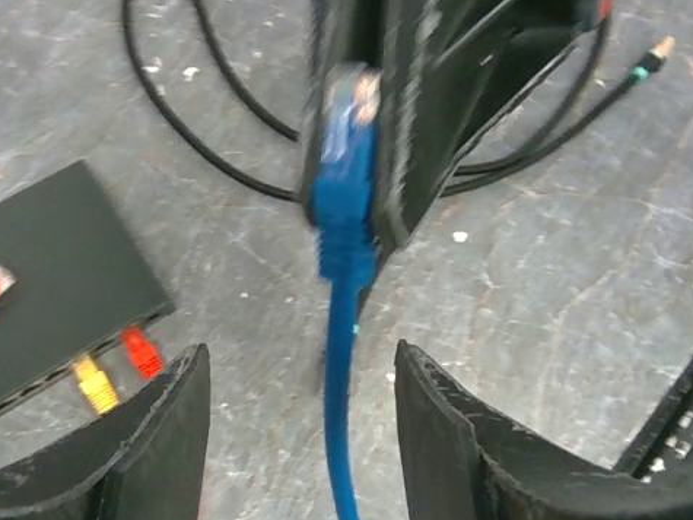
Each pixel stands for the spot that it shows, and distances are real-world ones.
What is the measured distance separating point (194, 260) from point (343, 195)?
0.26 m

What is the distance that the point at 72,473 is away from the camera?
74 millimetres

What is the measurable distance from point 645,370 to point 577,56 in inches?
8.60

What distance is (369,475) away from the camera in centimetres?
34.1

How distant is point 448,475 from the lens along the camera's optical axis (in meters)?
0.09

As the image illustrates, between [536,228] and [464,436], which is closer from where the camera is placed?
[464,436]

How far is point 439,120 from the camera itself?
5.31 inches

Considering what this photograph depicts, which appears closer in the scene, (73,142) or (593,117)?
(73,142)

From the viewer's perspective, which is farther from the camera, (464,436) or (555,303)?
(555,303)

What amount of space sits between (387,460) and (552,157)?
0.731 ft

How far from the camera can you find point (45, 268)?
33.2 cm

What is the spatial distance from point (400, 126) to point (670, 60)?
0.42 m

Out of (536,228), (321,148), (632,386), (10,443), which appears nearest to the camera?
(321,148)

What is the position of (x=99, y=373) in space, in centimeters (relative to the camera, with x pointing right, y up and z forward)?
(-13.0, -6.0, 32.5)

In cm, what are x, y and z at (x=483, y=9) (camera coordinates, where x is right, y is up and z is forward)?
(2.9, 5.3, 13.8)

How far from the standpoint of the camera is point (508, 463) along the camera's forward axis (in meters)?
0.08

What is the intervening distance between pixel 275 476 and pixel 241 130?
8.32 inches

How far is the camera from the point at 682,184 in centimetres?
42.6

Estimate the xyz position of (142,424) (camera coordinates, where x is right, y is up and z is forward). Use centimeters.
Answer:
(-3.1, -2.5, 9.3)

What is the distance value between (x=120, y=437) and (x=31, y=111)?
363 millimetres

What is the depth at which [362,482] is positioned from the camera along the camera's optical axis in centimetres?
33.9

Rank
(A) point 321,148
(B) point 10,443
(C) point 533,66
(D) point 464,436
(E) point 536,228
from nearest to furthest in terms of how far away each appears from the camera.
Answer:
1. (D) point 464,436
2. (A) point 321,148
3. (C) point 533,66
4. (B) point 10,443
5. (E) point 536,228

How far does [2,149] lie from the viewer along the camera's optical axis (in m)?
0.38
